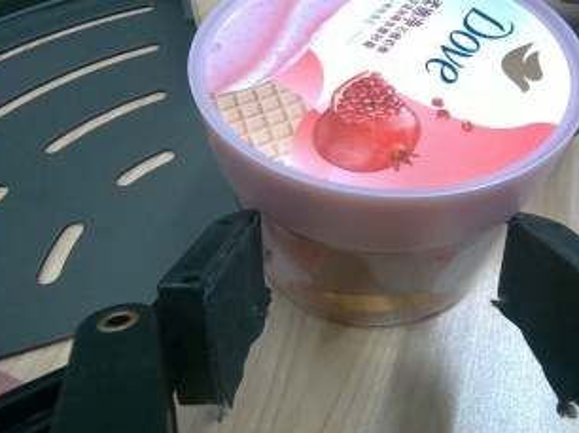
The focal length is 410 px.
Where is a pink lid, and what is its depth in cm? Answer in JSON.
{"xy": [392, 108], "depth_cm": 8.0}
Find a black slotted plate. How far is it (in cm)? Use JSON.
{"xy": [10, 314], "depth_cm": 13.4}
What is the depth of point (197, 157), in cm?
17.1
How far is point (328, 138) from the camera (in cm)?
7.7
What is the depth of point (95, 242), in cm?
14.9
